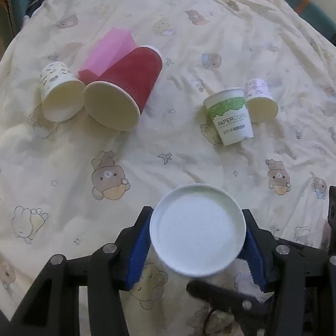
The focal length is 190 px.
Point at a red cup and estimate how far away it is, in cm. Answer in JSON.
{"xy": [125, 91], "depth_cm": 19.0}
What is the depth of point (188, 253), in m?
0.092
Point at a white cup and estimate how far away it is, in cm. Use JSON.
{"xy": [198, 230], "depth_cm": 9.8}
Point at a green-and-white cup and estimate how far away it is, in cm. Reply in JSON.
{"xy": [230, 117], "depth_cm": 28.0}
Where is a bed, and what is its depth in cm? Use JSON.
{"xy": [163, 140], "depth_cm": 27.9}
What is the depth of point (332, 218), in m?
0.139
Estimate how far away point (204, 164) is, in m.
0.290
